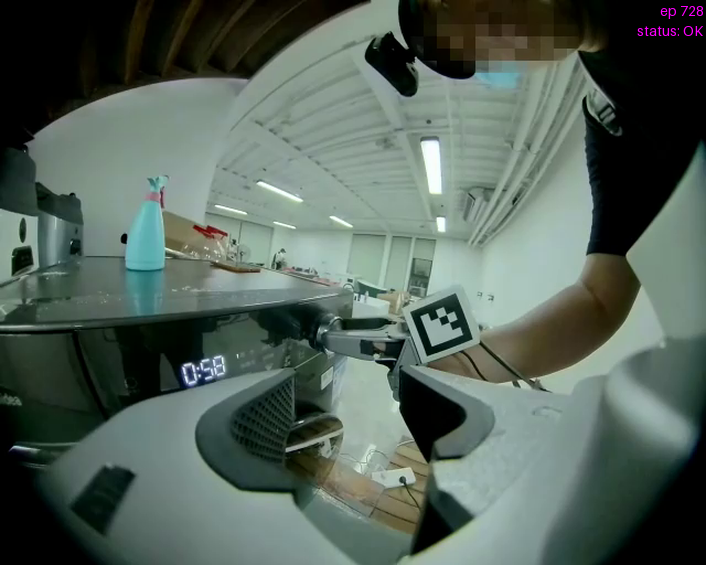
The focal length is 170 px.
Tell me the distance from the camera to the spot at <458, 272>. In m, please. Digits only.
4.44
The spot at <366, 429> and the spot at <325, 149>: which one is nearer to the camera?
spot at <366, 429>
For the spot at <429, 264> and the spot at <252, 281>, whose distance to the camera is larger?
spot at <429, 264>
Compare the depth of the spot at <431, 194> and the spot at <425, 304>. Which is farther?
spot at <431, 194>
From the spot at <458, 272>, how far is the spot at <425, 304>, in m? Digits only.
5.36
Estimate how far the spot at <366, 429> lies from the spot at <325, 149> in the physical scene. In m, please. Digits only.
3.83
